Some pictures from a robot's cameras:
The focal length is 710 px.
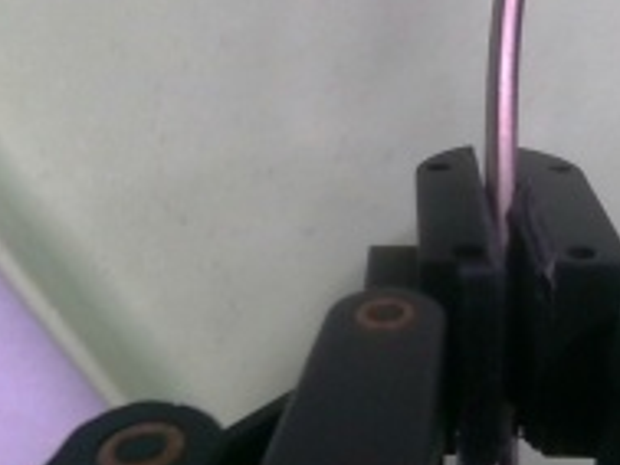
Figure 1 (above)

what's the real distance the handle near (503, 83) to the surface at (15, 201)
Roughly 7.5 cm.
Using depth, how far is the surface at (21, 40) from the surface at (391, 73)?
Roughly 5.7 cm.
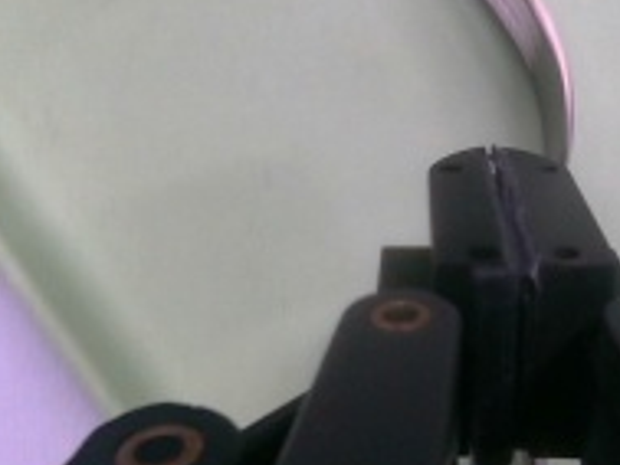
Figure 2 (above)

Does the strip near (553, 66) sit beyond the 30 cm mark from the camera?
No.
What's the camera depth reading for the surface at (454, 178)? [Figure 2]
Roughly 10.2 cm.
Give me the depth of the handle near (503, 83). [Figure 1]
Roughly 9.8 cm.
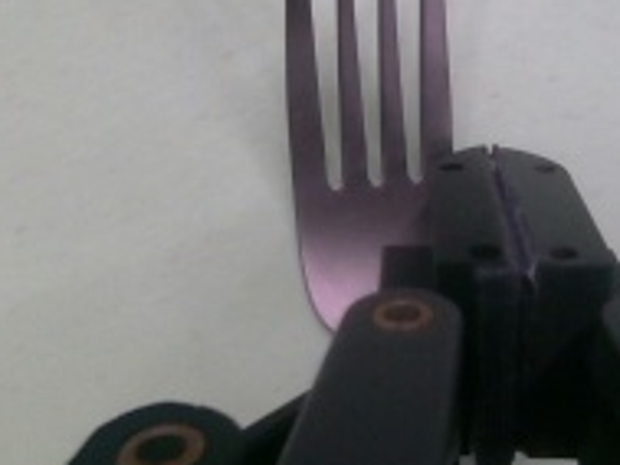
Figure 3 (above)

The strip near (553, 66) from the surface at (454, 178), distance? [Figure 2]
Roughly 4.9 cm.
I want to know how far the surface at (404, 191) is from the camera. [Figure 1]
Roughly 12.1 cm.
